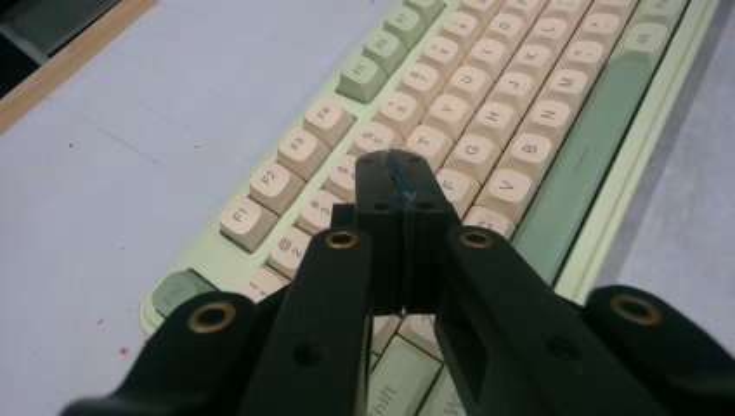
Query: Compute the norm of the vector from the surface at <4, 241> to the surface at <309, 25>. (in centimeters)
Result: Somewhere around 23.7 cm.
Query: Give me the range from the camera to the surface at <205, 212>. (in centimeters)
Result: Looks like 20.4 cm.
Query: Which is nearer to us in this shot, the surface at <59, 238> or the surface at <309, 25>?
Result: The surface at <59, 238> is nearer the lens.
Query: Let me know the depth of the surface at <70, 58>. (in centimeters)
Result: Estimated at 35.5 cm.
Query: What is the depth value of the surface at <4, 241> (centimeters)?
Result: 22.7 cm from the camera.
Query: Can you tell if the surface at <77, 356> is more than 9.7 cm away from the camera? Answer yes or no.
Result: Yes.
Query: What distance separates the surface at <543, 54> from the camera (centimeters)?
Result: Roughly 16.5 cm from the viewpoint.
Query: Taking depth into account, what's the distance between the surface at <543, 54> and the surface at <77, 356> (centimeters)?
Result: Around 25.7 cm, point to point.
